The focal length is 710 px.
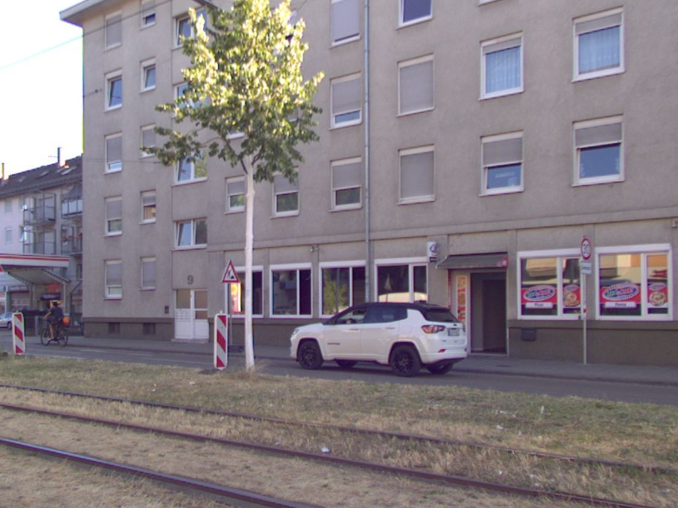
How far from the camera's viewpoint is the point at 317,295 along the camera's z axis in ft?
79.3

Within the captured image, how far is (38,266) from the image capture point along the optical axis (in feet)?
162

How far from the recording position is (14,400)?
10.5 m

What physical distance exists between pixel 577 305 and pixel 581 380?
12.3ft

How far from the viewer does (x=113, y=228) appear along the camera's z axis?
3024 centimetres

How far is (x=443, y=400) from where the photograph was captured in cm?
1041

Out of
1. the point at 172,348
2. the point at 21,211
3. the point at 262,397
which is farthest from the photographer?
the point at 21,211

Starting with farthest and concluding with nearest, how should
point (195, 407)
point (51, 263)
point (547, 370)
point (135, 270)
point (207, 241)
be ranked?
1. point (51, 263)
2. point (135, 270)
3. point (207, 241)
4. point (547, 370)
5. point (195, 407)

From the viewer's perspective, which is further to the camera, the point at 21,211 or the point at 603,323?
the point at 21,211

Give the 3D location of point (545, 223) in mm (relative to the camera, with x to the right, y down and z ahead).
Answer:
(5469, -784, 20339)

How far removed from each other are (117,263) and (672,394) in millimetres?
22375

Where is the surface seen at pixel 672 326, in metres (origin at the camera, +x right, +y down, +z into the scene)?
(7.99, 1.76, 18.62)

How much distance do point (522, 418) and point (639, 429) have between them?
4.05ft

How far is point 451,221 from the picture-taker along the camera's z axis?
21787 mm

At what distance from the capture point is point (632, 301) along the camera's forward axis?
19287mm

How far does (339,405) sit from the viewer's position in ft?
32.2

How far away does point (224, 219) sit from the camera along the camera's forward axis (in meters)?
26.6

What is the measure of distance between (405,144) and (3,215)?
169ft

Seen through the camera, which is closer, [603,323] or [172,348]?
[603,323]

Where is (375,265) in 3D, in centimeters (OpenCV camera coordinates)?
(110, 36, 2311)

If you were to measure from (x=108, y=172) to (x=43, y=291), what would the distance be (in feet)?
105

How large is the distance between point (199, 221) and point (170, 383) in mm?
15724

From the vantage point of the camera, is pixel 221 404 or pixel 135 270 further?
pixel 135 270
